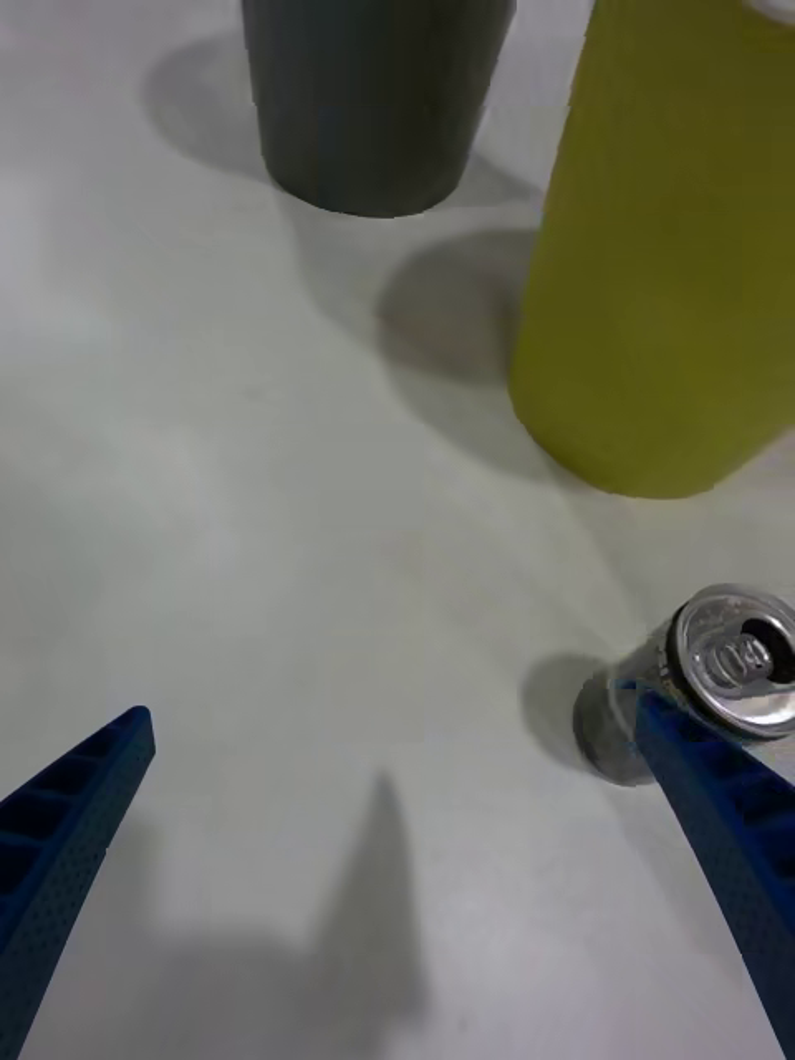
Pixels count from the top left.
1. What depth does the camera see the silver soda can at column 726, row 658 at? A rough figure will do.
about 0.21 m
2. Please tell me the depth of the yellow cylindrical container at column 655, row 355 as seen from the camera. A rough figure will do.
about 0.28 m
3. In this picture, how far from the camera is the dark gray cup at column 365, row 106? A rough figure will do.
about 0.39 m
